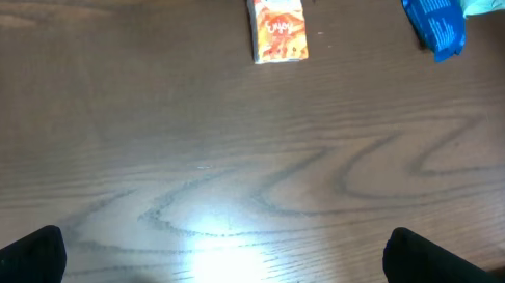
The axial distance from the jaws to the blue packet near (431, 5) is 12.7 inches.
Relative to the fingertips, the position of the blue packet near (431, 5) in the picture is higher.
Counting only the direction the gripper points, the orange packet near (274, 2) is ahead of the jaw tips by 11.4 inches.
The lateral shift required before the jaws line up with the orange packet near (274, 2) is 2.1 inches right.
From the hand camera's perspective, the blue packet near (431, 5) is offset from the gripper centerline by 1.2 inches up.
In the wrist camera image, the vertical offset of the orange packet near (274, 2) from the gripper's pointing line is 1.4 inches up.
